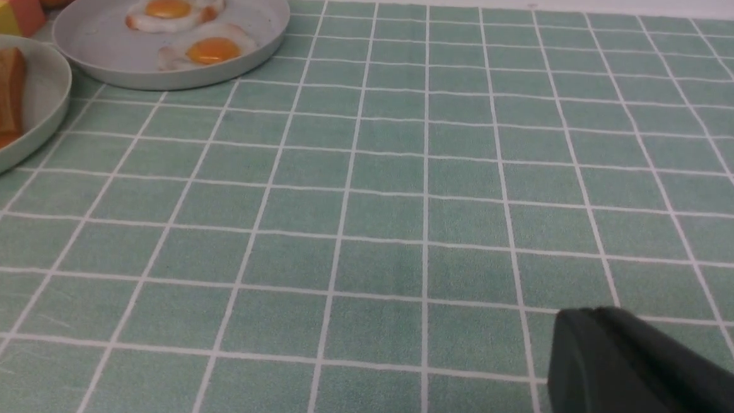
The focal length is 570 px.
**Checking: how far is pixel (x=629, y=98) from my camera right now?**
431 mm.

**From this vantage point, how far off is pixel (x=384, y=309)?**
283 mm.

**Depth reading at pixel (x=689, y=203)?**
344 mm.

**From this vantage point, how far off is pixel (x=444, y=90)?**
437 mm.

